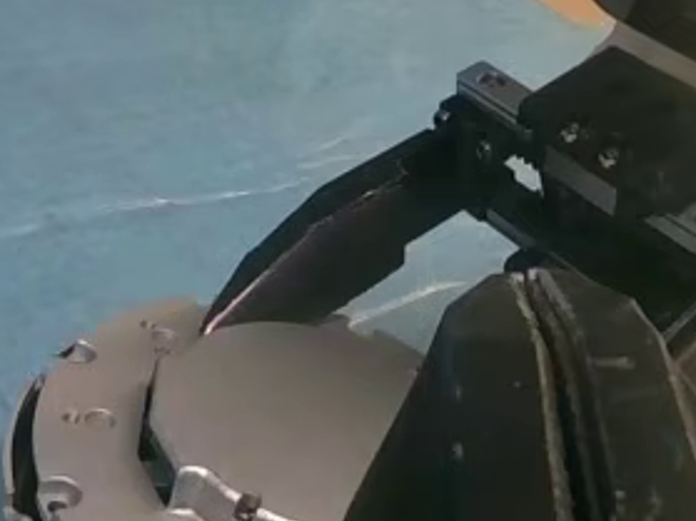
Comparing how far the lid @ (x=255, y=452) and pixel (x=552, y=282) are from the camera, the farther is the lid @ (x=255, y=452).
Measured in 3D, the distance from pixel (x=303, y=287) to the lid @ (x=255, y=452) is 4.4 cm.
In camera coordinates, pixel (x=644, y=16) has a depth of 18.0 cm.
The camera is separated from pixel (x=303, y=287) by 19.7 cm.
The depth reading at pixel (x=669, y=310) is 18.7 cm.
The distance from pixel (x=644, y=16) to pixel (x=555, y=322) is 11.7 cm.
